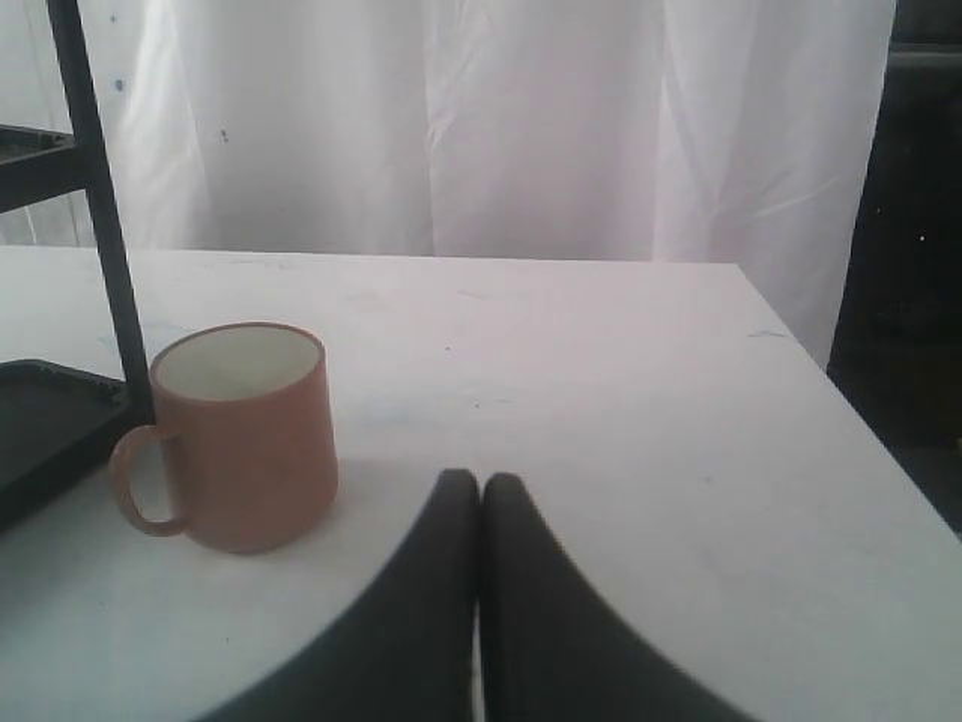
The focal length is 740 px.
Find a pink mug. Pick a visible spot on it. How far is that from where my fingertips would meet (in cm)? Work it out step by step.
Where the fingertips would meet: at (476, 526), depth ≈ 12.0 cm
Pink mug: at (245, 429), depth ≈ 33.1 cm
Forward = object depth - fingertip depth = 33.1 - 12.0 = 21.1 cm
Right of the fingertips ≈ -10.3 cm
Down from the fingertips ≈ 1.2 cm
Distance = sqrt(forward^2 + right^2 + down^2) = sqrt(21.1^2 + (-10.3)^2 + 1.2^2) = 23.5 cm
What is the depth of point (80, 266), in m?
0.696
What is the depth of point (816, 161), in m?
0.741
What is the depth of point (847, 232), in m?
0.771
